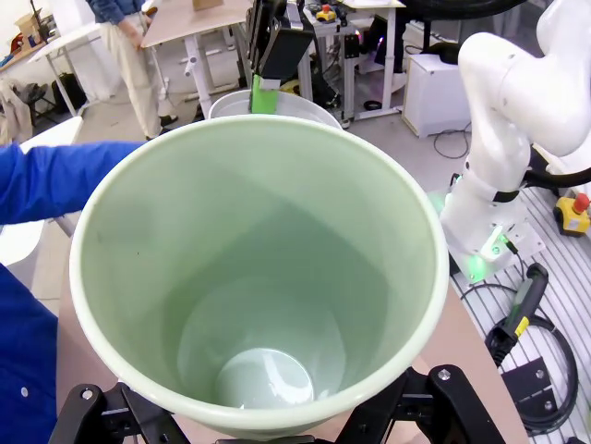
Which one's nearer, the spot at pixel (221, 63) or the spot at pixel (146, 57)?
the spot at pixel (146, 57)

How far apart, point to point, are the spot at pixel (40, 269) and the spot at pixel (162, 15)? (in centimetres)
177 cm

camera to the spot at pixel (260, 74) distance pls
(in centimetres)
25 cm

